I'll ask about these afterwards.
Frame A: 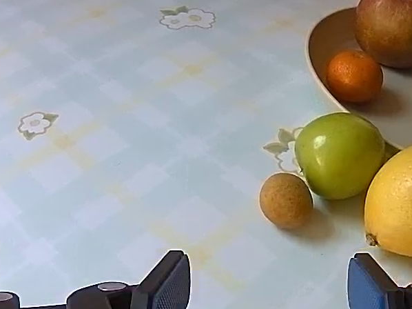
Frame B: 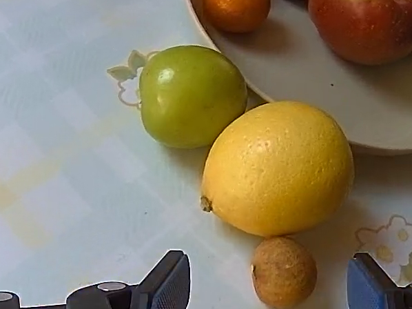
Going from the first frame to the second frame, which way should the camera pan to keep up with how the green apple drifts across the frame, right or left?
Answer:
left
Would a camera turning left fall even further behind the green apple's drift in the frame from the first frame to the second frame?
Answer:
no
